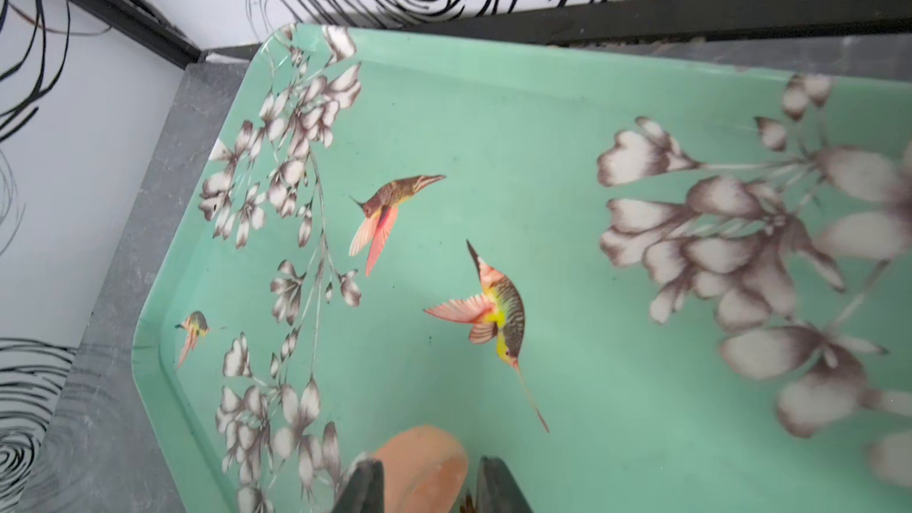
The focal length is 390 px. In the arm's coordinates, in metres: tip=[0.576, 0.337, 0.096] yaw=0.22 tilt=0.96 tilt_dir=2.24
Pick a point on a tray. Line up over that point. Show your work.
Tray: pixel (753, 275)
Spot straight below the gripper: (530, 456)
Gap right in the picture ≈ 0.082 m
Gap up in the picture ≈ 0.053 m
Picture right, in the arm's axes = (cos(yaw), sin(yaw)) = (cos(0.22), sin(0.22)) = (0.976, 0.218)
Picture up, in the arm's axes = (-sin(yaw), cos(yaw)) = (-0.218, 0.976)
Move = gap right · picture right + gap up · picture up = 0.082 · (0.976, 0.218) + 0.053 · (-0.218, 0.976) = (0.068, 0.070) m
New position = tip + move = (0.576, 0.337) + (0.068, 0.070) = (0.644, 0.407) m
Distance to move = √(0.068² + 0.070²) = 0.098 m
Lined up already (within 0.02 m)? 0.098 ≥ 0.02, so no
